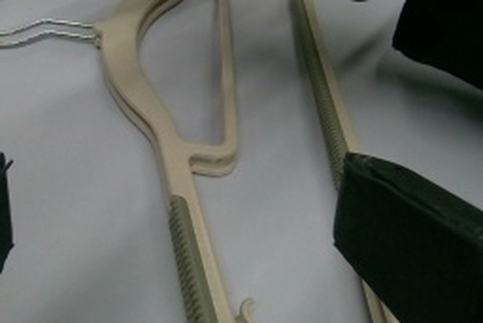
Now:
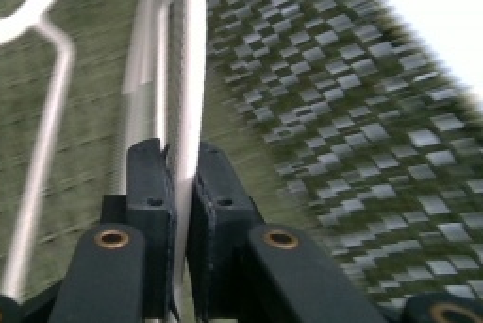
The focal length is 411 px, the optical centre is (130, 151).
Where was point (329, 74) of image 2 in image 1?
out of view
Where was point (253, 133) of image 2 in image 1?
out of view
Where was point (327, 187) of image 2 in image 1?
out of view
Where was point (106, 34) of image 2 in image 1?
out of view
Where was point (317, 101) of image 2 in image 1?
out of view
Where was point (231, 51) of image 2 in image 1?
out of view
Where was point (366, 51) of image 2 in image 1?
out of view
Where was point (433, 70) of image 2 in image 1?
out of view
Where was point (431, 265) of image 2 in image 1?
out of view
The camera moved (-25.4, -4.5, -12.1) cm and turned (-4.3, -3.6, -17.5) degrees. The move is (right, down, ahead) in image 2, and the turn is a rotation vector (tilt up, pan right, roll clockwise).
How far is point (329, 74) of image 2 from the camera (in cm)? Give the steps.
Same point in image 1: out of view, so can't triangulate
Depth ≈ 20.8 cm
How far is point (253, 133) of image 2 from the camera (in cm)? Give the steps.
Same point in image 1: out of view, so can't triangulate
Depth ≈ 27.1 cm
